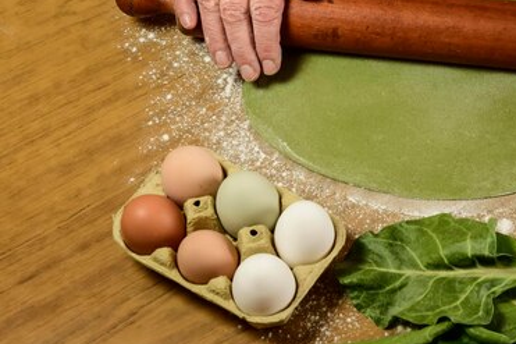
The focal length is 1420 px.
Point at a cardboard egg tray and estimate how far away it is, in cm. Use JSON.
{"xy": [244, 245], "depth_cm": 107.6}
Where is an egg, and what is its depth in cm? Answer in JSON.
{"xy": [303, 233], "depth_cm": 107.2}
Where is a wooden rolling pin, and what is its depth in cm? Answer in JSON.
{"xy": [433, 27], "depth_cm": 120.1}
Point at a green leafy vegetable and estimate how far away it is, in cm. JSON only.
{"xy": [480, 321], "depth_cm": 106.7}
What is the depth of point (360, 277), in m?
1.098
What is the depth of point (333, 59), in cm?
125.0
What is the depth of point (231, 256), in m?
1.069
